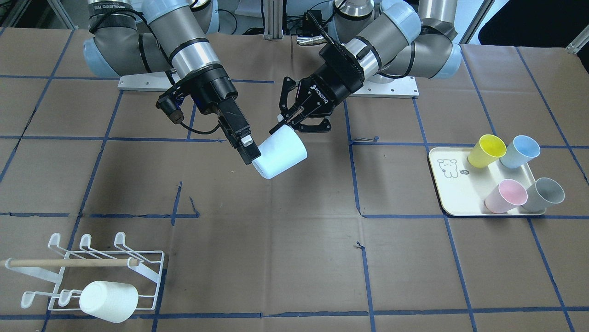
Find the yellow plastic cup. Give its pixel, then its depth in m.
(490, 148), 0.938 m
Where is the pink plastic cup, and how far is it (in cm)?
(509, 195), 87.6 cm
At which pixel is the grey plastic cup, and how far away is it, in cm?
(546, 191), 87.6 cm
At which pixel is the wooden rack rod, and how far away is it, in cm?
(128, 261), 60.8 cm
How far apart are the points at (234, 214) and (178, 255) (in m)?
0.169
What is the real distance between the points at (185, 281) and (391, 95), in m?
0.844
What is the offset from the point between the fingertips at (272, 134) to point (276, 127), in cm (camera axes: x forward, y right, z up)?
-1.1, 0.8, 1.3
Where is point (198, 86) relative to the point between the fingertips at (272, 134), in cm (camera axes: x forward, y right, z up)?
-6.0, -11.9, 7.4
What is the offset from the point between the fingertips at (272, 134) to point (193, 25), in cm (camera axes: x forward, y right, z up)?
-5.4, -12.9, 17.9
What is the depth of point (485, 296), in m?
0.778
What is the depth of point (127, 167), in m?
0.908
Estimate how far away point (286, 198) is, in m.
0.882
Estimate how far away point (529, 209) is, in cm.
88.2
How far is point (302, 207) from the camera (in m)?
0.871
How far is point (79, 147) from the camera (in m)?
0.936
